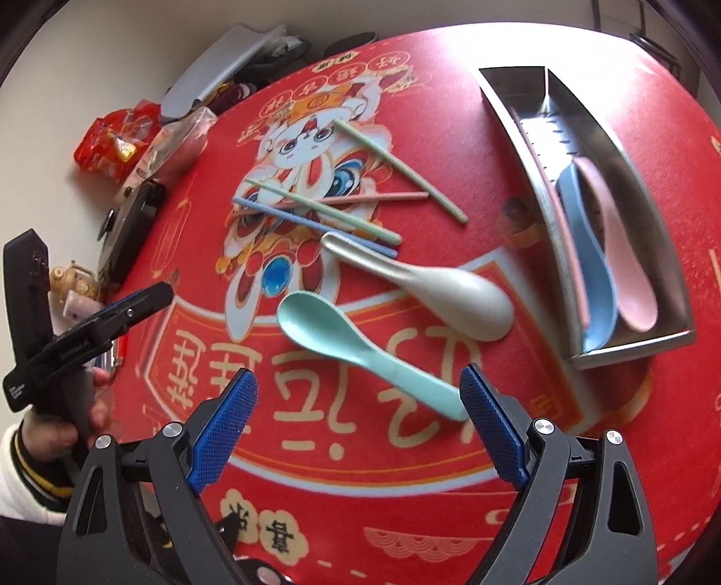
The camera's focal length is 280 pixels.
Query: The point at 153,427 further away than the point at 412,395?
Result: Yes.
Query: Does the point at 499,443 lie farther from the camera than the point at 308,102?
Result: No.
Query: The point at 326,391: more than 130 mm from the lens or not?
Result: Yes.
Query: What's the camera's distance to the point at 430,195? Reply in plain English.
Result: Around 204 mm.
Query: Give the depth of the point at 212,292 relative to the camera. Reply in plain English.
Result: Roughly 279 mm from the viewpoint.
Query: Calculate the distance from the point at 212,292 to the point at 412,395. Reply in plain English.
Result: Somewhere around 239 mm.
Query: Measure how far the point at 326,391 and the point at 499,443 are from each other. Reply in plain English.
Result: About 134 mm apart.
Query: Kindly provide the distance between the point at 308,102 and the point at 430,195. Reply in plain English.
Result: Roughly 301 mm in a straight line.
